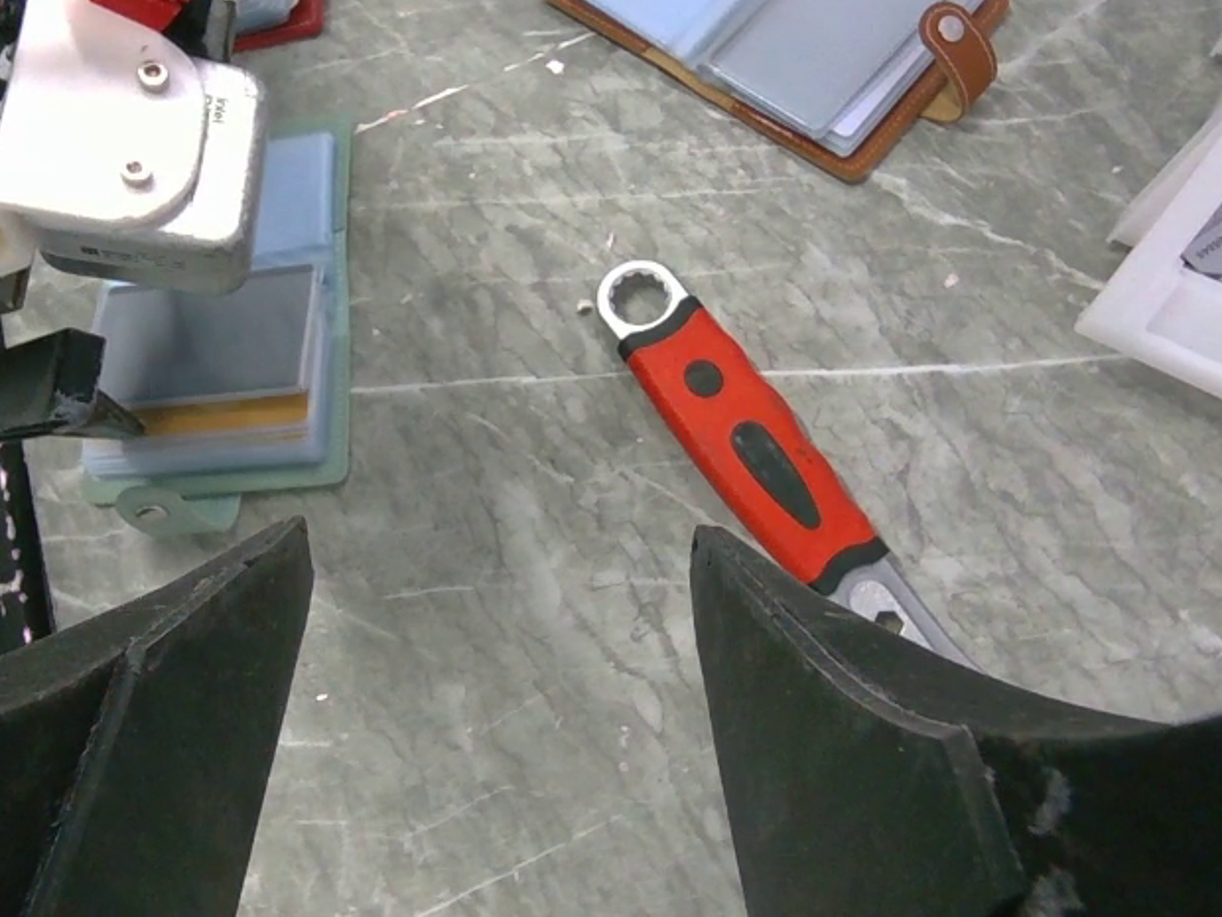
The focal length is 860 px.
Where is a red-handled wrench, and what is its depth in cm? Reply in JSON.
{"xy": [730, 419], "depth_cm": 28.3}
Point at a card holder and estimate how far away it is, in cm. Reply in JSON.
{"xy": [956, 30], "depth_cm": 30.0}
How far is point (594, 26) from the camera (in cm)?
35.3
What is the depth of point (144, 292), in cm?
32.9
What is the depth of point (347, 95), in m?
0.365
